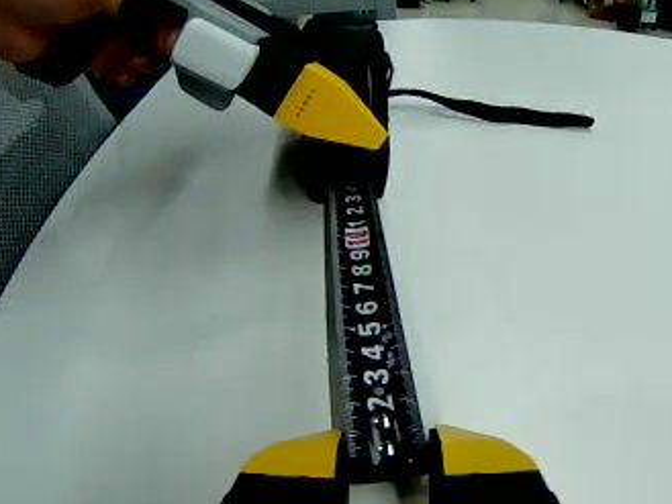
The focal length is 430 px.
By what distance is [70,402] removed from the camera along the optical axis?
146mm

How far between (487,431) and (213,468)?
0.090m

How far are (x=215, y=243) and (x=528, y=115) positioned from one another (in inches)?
8.62

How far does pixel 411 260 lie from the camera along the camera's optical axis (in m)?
0.186

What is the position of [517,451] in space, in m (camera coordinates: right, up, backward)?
(0.039, -0.046, -0.083)

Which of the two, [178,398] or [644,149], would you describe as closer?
[178,398]

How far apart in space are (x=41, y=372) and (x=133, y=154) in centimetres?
18.8

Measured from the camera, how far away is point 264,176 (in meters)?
0.249

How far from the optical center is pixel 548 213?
7.83 inches

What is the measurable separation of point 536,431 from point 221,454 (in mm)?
104

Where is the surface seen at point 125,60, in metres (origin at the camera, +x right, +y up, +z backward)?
(-0.112, 0.096, -0.189)

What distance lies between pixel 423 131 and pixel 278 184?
0.102m

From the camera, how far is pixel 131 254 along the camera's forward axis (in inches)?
8.25

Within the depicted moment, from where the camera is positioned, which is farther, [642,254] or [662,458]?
[642,254]

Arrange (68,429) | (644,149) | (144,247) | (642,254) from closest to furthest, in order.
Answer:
(68,429)
(642,254)
(144,247)
(644,149)

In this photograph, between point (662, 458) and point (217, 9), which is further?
point (217, 9)

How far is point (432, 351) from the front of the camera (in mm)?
151

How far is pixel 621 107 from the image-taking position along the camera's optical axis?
28.6 cm

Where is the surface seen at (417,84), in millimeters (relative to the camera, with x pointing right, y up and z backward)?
(65, 137, -330)

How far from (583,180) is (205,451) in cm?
23.1

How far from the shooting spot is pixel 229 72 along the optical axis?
153mm

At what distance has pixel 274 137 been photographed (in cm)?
28.4

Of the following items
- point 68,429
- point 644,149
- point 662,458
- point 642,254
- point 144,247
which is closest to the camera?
point 662,458
